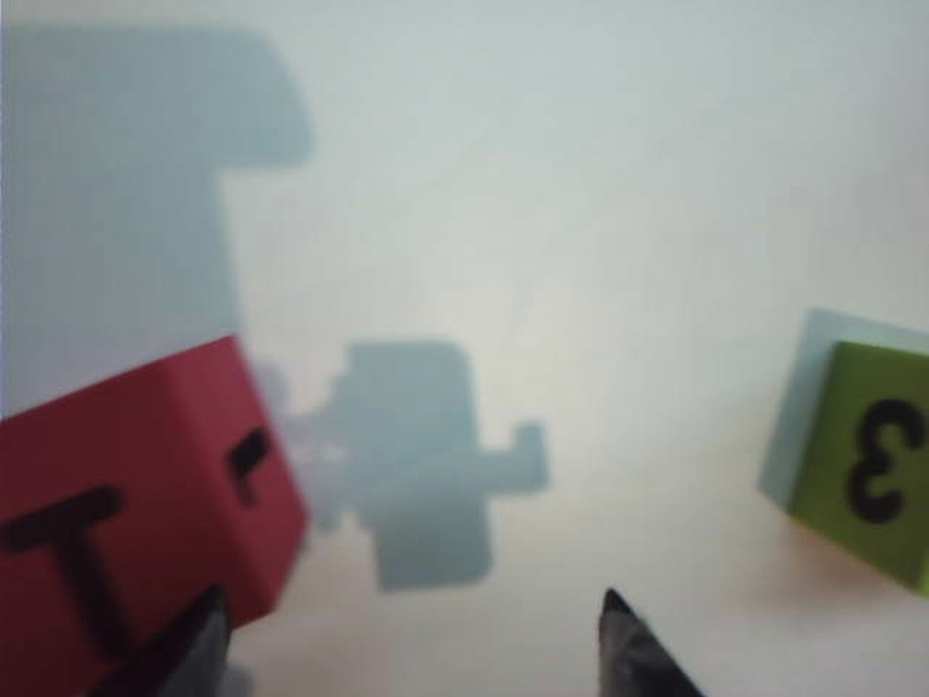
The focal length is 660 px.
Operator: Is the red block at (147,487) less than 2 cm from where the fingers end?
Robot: nope
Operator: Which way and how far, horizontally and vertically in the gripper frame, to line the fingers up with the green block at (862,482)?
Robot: 10.6 cm right, 3.2 cm down
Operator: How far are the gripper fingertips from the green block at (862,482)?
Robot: 13.0 cm
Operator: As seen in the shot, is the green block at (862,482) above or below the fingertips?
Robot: above
